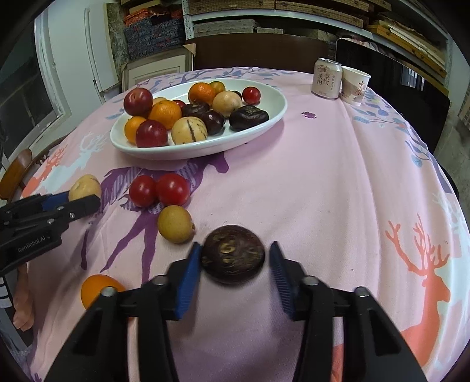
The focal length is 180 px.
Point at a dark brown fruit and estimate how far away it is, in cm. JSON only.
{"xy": [233, 253], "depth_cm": 10.3}
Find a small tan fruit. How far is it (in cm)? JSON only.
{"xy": [175, 224], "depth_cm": 12.1}
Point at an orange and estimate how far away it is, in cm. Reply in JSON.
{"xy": [94, 289], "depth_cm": 8.0}
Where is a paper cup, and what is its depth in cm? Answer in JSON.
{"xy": [354, 85], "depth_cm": 26.9}
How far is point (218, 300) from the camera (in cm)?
10.7
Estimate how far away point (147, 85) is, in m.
0.44
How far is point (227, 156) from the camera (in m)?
0.19
